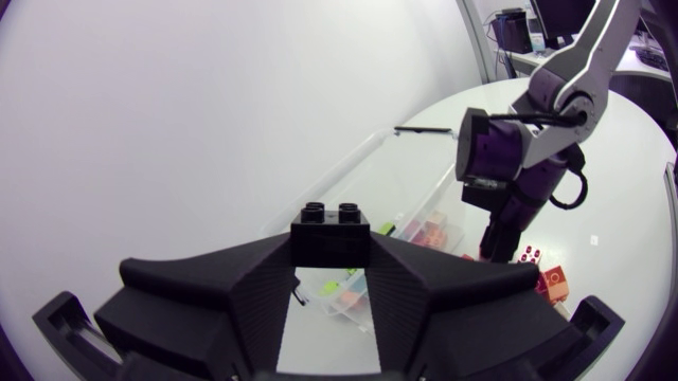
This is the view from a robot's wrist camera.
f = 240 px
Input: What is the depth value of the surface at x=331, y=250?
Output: Around 9.8cm
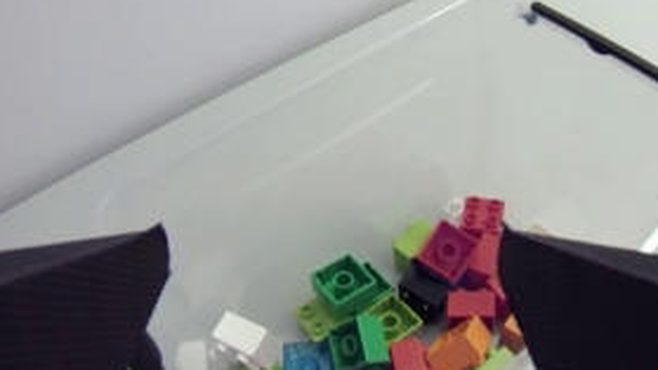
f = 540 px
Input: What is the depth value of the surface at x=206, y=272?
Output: Around 30.2cm
